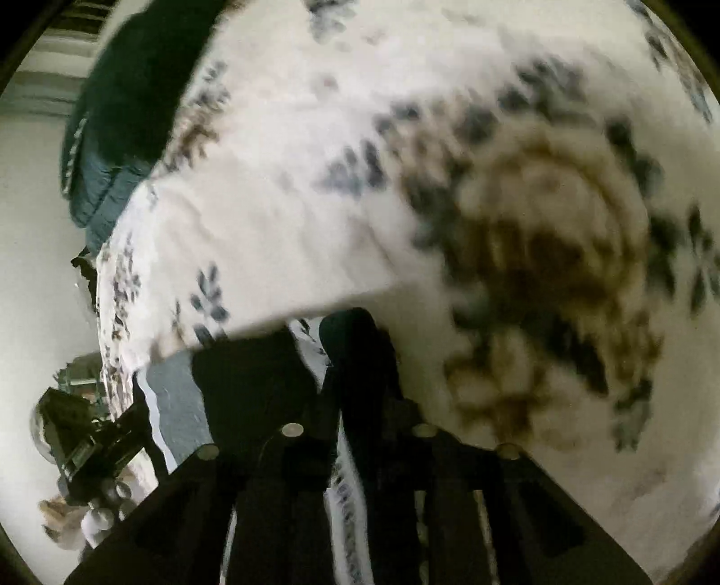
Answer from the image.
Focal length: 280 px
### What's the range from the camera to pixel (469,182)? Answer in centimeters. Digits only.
12

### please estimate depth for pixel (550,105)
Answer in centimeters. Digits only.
9

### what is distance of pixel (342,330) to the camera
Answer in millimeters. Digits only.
143

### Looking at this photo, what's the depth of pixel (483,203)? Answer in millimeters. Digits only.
119

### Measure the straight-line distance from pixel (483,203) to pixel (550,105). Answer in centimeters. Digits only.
8

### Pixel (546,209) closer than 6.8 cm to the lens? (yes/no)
no

